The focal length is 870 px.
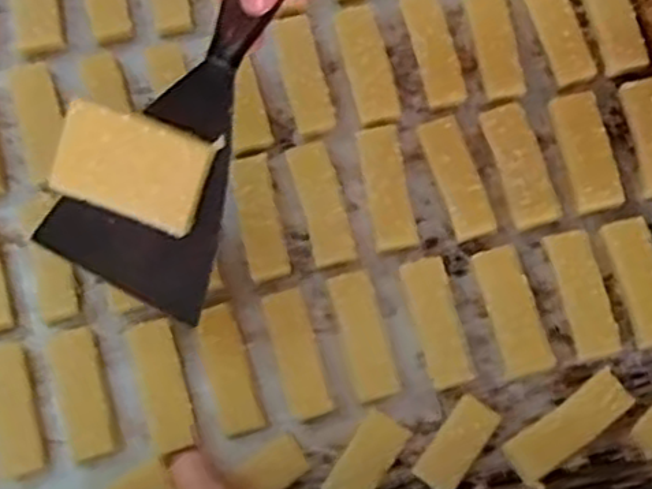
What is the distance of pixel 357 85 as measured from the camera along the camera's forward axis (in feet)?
1.675

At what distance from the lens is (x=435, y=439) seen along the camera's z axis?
1.536 ft

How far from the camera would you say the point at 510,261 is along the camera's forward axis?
19.22 inches

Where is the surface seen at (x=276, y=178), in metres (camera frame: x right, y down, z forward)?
(-0.029, -0.039, 0.511)

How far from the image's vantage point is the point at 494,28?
1.710ft

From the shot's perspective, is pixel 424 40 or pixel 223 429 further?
pixel 424 40

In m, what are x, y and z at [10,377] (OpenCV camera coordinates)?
(-0.169, 0.071, 0.463)

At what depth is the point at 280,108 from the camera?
525 millimetres

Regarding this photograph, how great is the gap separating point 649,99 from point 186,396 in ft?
1.040

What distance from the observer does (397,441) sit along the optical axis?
466 mm

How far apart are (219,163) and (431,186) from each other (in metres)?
0.145

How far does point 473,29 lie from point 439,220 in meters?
0.118

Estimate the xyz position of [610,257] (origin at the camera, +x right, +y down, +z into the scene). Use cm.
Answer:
(16.1, 0.7, 49.8)

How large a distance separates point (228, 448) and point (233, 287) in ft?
0.294

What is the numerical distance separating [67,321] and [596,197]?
309 millimetres

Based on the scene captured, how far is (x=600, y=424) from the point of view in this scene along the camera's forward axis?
467 mm

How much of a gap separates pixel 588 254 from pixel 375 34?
7.00 inches

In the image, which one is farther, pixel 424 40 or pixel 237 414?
pixel 424 40

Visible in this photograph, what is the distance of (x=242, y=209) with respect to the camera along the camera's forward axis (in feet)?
1.619

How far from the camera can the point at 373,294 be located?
0.490 metres
